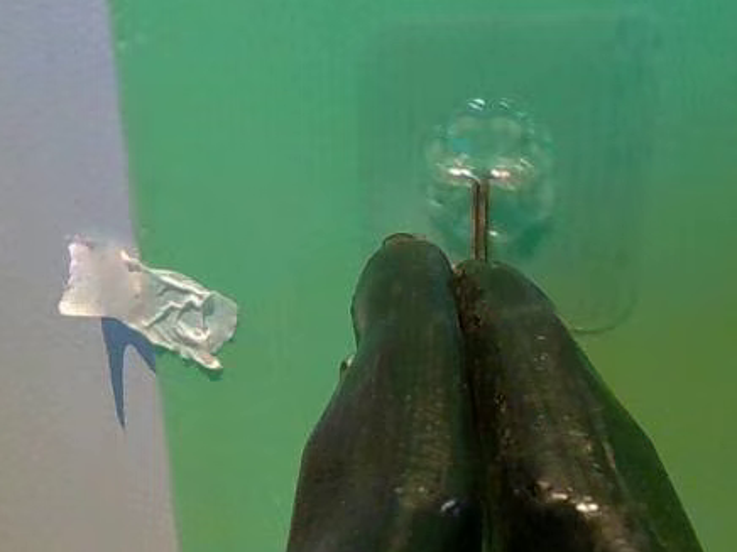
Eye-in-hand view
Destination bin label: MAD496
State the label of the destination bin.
MAD496
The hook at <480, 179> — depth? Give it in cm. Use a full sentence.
Relative to the camera, the hook at <480, 179> sits at a depth of 12.5 cm.
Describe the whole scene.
Two dark gripper fingers reach up from the bottom of the view toward a thin metal piece on a clear, rounded-corner pad with a round raised centre. The pad is on a green surface, and a crumpled whitish scrap lies across the edge between the green area and a pale grey area on the left.
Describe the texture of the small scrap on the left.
It is wrinkled and crumpled, mostly towards its right end.
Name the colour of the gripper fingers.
The gripper fingers are black or very dark.
